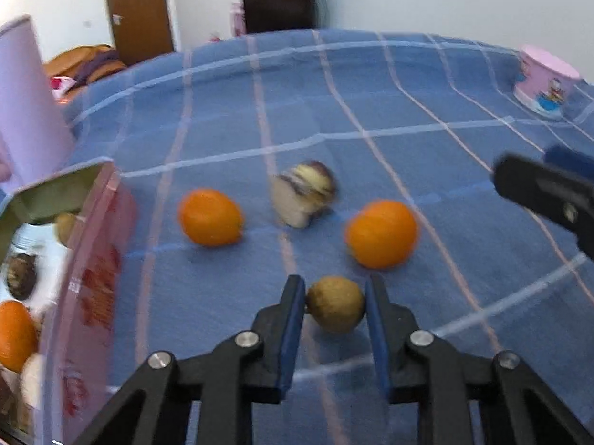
What's the actual width across the small yellow-brown fruit near (336, 300) (inches)? Roughly is fine. Don't use digits. Answer: one inch
Is the breadth of the orange near (380, 237) smaller than 3.9 inches? Yes or no? Answer: yes
Estimate the real-world distance between the pink tin box near (97, 270) and the small yellow-brown fruit near (336, 300). [inches] Roughly is fine. Don't use digits. Answer: five inches
